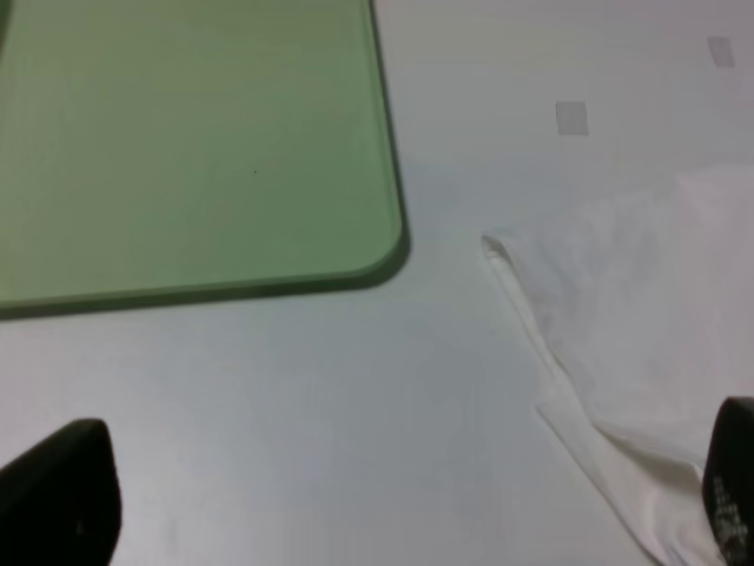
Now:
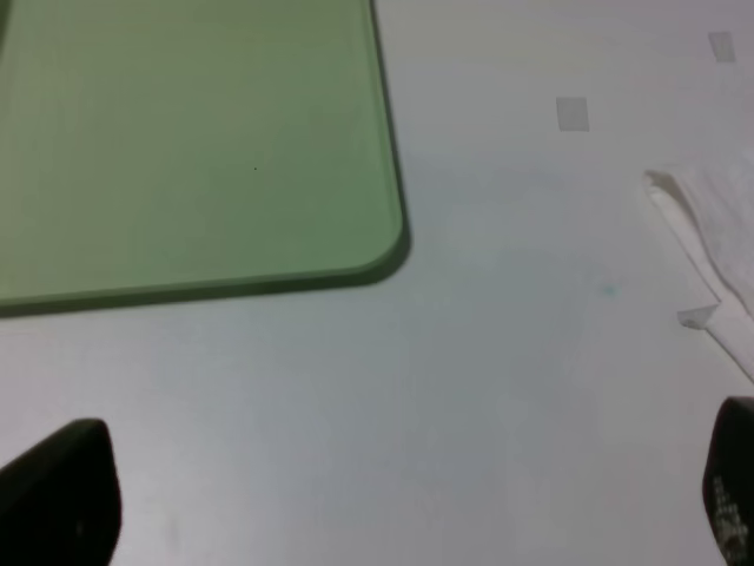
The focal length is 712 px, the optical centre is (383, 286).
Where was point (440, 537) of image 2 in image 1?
[438, 539]
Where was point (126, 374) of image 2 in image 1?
[126, 375]
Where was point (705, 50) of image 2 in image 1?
[704, 55]
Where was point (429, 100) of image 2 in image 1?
[429, 104]
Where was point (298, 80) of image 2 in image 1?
[299, 84]
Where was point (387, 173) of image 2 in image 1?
[386, 177]
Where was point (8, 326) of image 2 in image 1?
[8, 327]
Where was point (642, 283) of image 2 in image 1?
[641, 287]
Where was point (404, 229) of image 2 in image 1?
[404, 232]
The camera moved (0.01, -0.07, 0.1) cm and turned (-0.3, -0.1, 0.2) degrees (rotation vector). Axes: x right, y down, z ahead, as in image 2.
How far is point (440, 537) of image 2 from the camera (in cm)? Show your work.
Match in image 1: (438, 539)
Lens distortion: small
Without the rotation = (438, 539) rotated by (0.3, 0.1, -0.2) degrees = (440, 535)
Parallax in y = 535 - 537 = -2 px, too small to triangulate
Depth by eye ≈ 34.4 cm
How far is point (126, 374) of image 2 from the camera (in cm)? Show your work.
Match in image 1: (126, 375)
Lens distortion: small
Without the rotation = (126, 375) rotated by (0.3, 0.1, -0.2) degrees = (128, 372)
Parallax in x = 128 - 126 = 2 px, too small to triangulate
Depth by eye ≈ 40.0 cm
